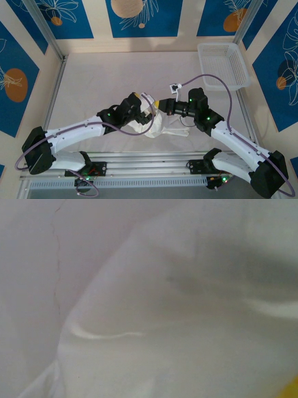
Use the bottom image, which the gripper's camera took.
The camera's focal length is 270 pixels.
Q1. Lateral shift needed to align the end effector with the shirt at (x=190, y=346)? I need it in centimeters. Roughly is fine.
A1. right 7 centimeters

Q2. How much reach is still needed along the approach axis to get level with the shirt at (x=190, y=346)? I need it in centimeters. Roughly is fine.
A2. about 13 centimeters

